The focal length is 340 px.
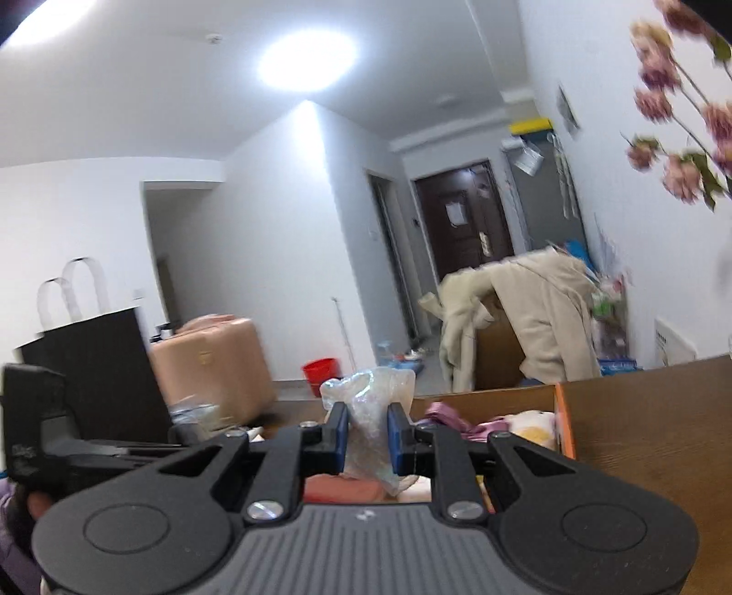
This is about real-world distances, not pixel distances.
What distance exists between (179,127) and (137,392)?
2.91m

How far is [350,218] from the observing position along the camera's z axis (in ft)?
9.82

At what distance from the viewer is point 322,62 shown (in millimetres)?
2043

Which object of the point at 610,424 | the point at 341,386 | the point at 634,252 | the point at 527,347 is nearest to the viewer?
the point at 341,386

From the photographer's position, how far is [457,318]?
109.2 centimetres

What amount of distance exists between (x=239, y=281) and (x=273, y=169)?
1255 mm

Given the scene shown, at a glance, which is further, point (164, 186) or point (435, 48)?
point (164, 186)

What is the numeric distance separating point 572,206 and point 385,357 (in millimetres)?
2174

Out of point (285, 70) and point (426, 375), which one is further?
point (426, 375)

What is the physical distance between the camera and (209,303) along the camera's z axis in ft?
12.57

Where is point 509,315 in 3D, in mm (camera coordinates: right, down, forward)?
(452, -49, 1018)

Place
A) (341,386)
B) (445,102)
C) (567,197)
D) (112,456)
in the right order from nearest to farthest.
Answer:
(341,386), (112,456), (567,197), (445,102)

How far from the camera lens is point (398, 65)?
89.99 inches

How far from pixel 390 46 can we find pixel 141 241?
8.733 feet

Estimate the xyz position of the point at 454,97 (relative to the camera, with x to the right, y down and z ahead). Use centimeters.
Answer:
(98.2, -262.6, 308.6)

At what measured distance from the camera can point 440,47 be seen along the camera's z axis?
2042 millimetres

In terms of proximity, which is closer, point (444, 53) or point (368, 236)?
point (444, 53)

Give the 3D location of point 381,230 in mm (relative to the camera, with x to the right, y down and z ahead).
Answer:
(145, -1077, 3562)

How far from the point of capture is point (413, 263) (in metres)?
4.22

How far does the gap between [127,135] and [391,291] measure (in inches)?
120.96

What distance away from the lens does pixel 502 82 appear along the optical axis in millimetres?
2505

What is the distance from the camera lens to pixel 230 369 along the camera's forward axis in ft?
2.21

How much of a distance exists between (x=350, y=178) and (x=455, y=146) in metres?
2.00
